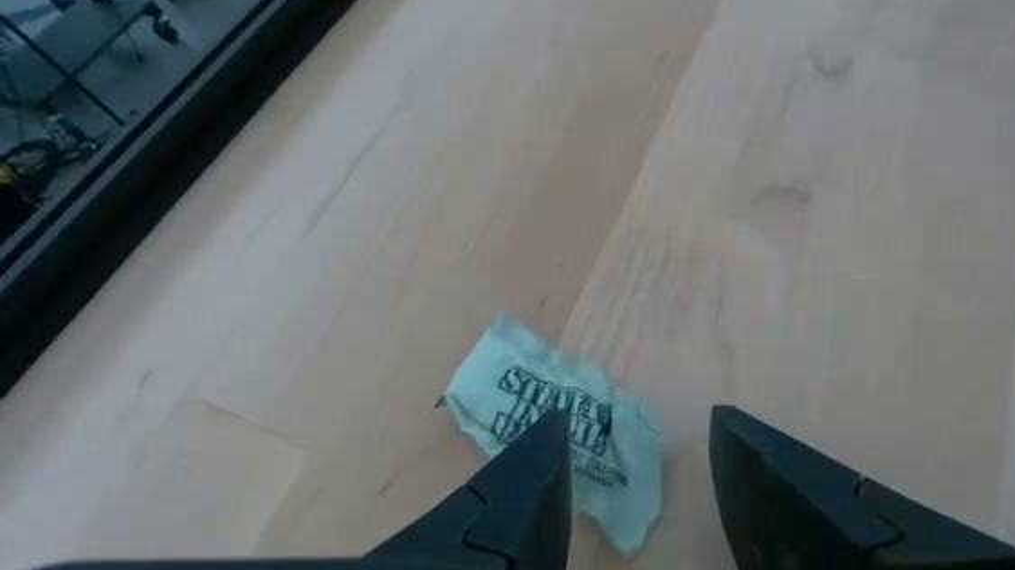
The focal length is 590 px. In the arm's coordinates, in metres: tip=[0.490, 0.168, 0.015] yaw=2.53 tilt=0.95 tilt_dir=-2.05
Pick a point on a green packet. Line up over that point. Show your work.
Green packet: pixel (518, 379)
Going straight down, the gripper lands at: (641, 444)
Offset right in the picture ≈ -0.026 m
Offset up in the picture ≈ 0.015 m
Picture right, in the arm's axes = (cos(yaw), sin(yaw)) = (cos(2.53), sin(2.53)) = (-0.819, 0.574)
Picture up, in the arm's axes = (-sin(yaw), cos(yaw)) = (-0.574, -0.819)
Move = offset right · picture right + offset up · picture up = -0.026 · (-0.819, 0.574) + 0.015 · (-0.574, -0.819) = (0.013, -0.027) m
New position = tip + move = (0.490, 0.168) + (0.013, -0.027) = (0.503, 0.141) m
Length of the move = √(0.013² + (-0.027)²) = 0.030 m
Lined up before moving (within 0.02 m)? 0.030 ≥ 0.02, so no
